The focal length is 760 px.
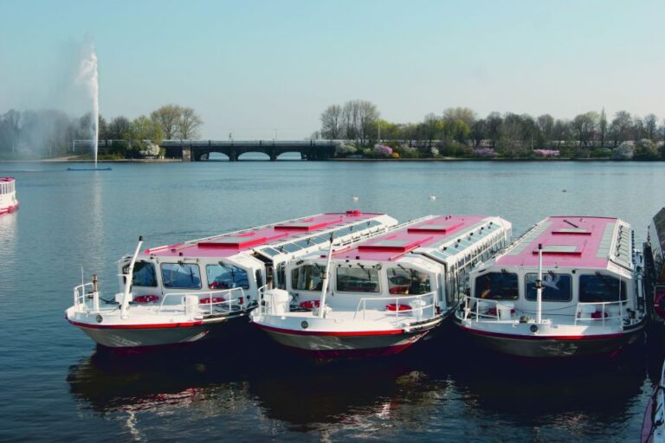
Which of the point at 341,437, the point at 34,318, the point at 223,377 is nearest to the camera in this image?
the point at 341,437

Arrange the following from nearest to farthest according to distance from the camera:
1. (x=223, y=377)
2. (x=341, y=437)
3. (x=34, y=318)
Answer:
(x=341, y=437)
(x=223, y=377)
(x=34, y=318)

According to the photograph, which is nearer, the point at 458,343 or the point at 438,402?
the point at 438,402

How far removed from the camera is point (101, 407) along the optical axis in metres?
25.6

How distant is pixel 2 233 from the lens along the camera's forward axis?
6925cm

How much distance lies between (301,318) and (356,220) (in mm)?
19933

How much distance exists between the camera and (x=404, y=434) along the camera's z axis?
23.2 meters

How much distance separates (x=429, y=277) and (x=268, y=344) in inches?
284

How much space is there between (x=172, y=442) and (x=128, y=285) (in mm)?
7506

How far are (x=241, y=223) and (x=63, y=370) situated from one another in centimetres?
4643

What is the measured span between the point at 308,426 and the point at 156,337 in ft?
26.2

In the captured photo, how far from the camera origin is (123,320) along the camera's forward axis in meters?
28.1

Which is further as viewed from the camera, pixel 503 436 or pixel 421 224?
pixel 421 224

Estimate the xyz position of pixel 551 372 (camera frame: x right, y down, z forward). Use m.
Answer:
(8.00, 5.53, 27.81)

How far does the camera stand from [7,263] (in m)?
51.5

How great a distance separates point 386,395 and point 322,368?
325cm

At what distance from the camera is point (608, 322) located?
27.5 m

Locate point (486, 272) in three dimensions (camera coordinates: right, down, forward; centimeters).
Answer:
(592, 195, 2927)

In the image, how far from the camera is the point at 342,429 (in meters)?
23.5

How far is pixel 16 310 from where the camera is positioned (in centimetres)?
3809

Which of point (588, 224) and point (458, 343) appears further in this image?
point (588, 224)

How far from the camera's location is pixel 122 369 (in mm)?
28922

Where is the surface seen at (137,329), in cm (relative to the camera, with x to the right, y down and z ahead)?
(-723, 399, 2816)
